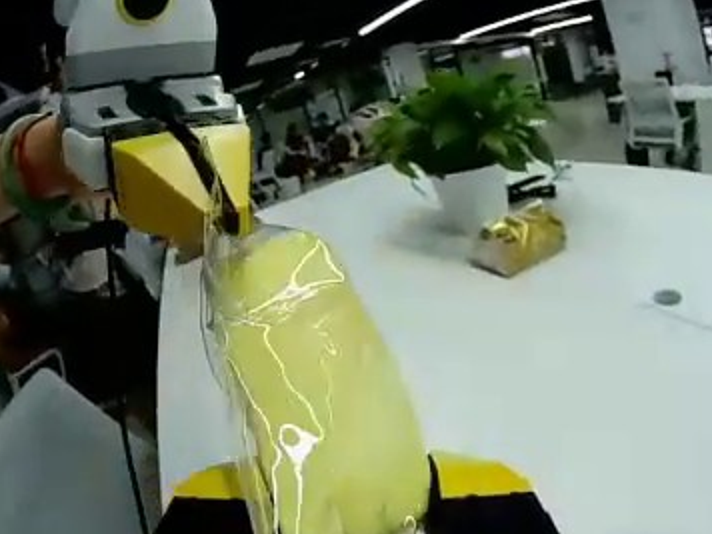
The range from the camera to the potted green plant at 463,141 is 71.1 cm.
The range from the camera to the gold-wrapped package at 521,237 is 58.9 cm.
The range from the camera to the point at 563,185 is 94.9 cm.
The range from the camera to the point at 457,197 is 77.3 cm.
